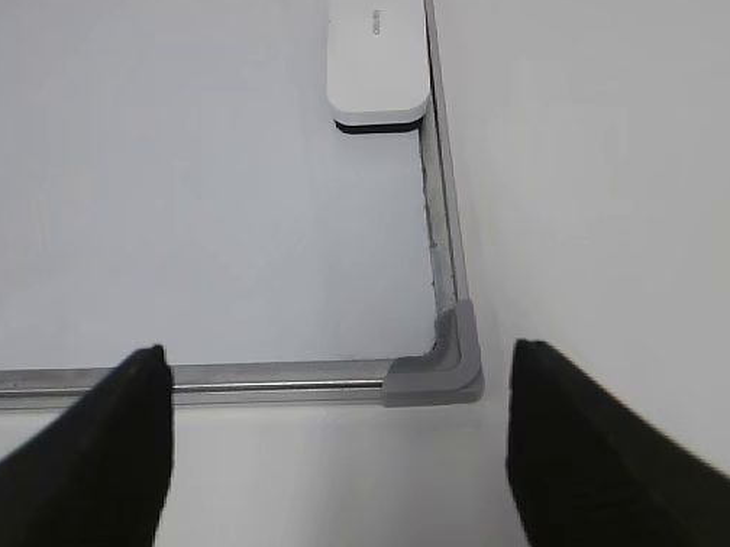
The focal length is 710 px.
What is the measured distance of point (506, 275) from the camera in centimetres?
37.2

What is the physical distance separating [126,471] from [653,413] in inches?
11.30

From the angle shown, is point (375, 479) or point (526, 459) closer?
point (526, 459)

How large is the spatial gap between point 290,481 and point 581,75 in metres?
0.300

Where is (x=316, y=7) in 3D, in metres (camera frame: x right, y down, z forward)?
(-0.034, -0.184, 0.486)

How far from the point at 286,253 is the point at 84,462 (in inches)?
11.72

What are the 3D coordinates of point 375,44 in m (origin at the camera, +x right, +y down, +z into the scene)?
(0.007, -0.143, 0.438)

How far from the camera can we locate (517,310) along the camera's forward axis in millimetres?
360

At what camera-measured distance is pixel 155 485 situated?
11.0 centimetres

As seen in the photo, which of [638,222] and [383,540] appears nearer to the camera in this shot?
[383,540]

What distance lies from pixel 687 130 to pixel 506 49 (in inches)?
4.77

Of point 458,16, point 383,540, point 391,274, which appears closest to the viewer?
point 383,540

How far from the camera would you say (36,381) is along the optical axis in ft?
1.128

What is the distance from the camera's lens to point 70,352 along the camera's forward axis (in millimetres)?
354

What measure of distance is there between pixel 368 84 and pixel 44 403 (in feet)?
0.810

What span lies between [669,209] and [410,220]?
0.139m

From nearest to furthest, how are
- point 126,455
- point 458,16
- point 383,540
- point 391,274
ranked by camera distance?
point 126,455 < point 383,540 < point 391,274 < point 458,16

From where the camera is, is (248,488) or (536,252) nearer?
(248,488)

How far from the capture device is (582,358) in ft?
1.134

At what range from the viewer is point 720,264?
369 mm

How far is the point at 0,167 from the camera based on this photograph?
16.58 inches

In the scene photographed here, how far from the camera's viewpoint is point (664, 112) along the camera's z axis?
425 mm

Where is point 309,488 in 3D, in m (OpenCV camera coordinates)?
(-0.025, 0.095, 0.319)
